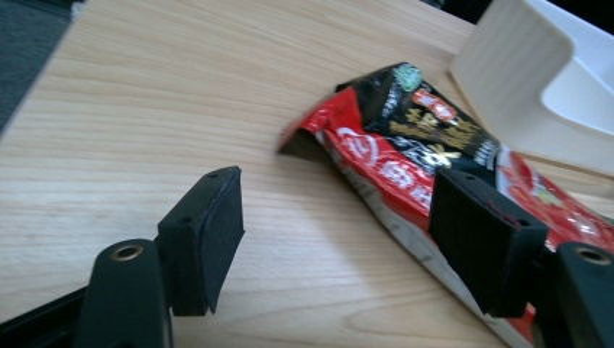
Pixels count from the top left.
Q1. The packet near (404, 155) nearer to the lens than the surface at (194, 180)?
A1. No.

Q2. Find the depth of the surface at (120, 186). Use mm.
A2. ~130 millimetres.

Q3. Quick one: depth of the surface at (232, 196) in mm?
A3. ~90 millimetres.

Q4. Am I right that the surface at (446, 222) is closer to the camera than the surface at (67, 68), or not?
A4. Yes.

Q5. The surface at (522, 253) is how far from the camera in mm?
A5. ~68 millimetres.

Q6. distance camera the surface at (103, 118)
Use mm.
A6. ~146 millimetres.

